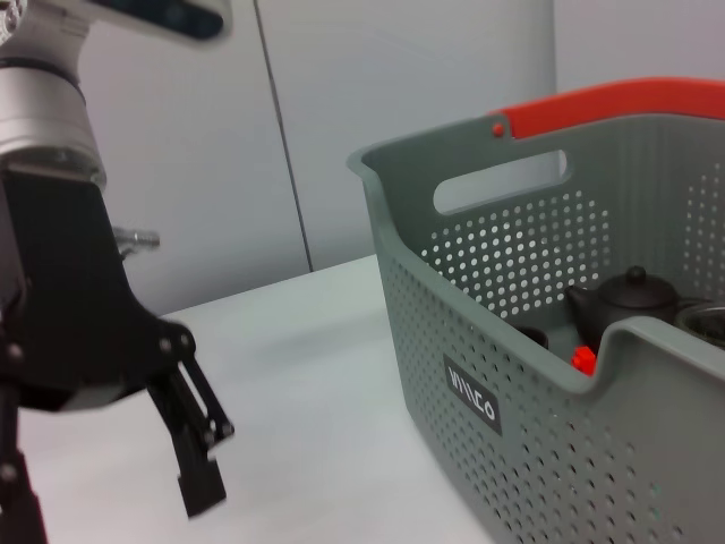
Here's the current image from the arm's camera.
Q: Quick one: depth of the spot at (x=629, y=308)?
A) 110.8 cm B) 74.3 cm C) 49.8 cm
A: C
Q: the depth at the spot at (x=180, y=509)?
A) 24.1 cm B) 44.9 cm C) 12.9 cm D) 83.8 cm
A: B
Q: For this image, is the spot at (x=372, y=367) less than 120 cm away from the camera?
A) Yes B) No
A: A
